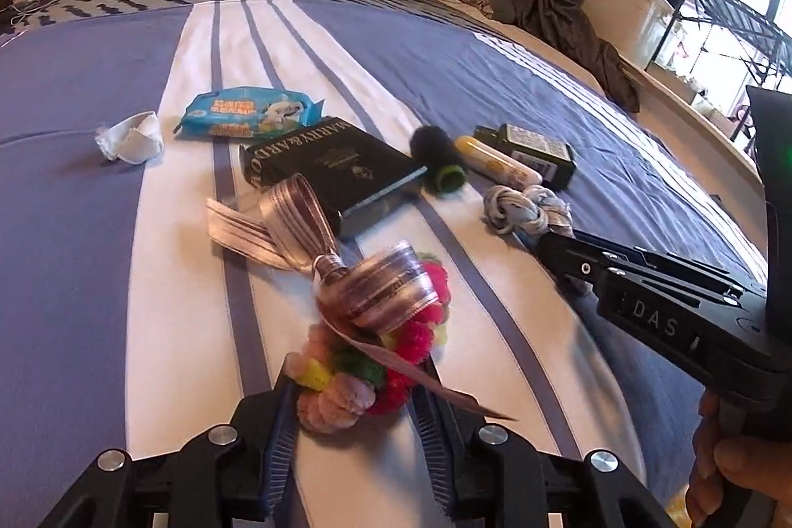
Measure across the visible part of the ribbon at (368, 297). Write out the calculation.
Real span ≈ 3.3 cm
Edges: (340, 336), (409, 244)
Span in pixels = √((409 − 340)² + (336 − 244)²) = 115 px
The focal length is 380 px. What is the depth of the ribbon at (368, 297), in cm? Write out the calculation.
Distance = focal length × real span ÷ span in pixels = 380 × 3.3 ÷ 115 = 10.9 cm
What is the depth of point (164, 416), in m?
0.106
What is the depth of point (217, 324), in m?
0.135
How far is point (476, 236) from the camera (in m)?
0.196
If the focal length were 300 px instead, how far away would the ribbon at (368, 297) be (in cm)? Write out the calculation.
Distance = focal length × real span ÷ span in pixels = 300 × 3.3 ÷ 115 = 8.6 cm
